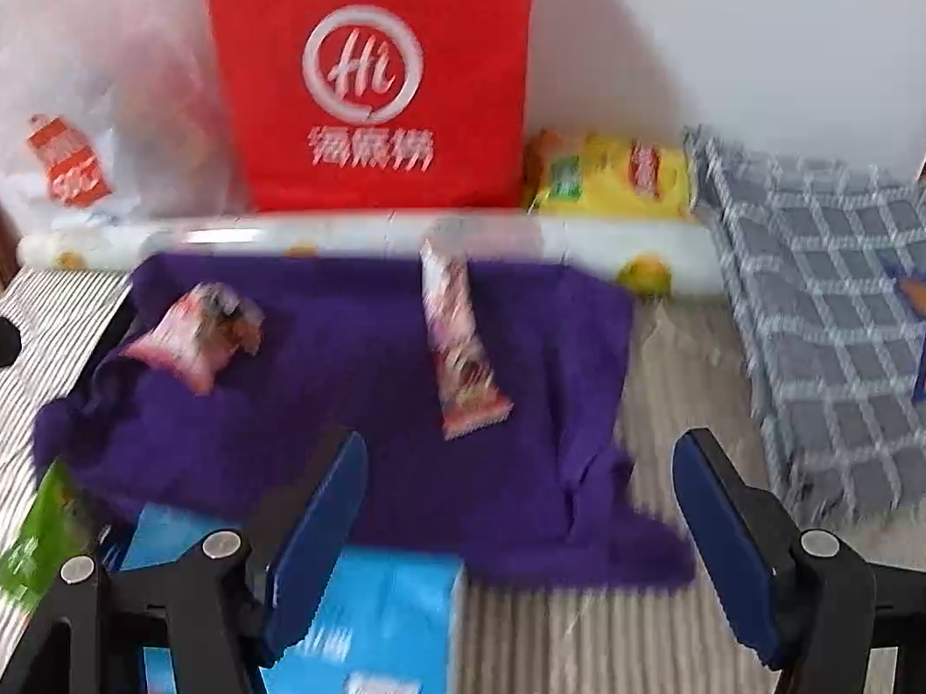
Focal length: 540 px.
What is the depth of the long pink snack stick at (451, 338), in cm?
33.9
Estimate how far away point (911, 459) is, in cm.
26.6
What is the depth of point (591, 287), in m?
0.358
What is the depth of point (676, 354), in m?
0.367
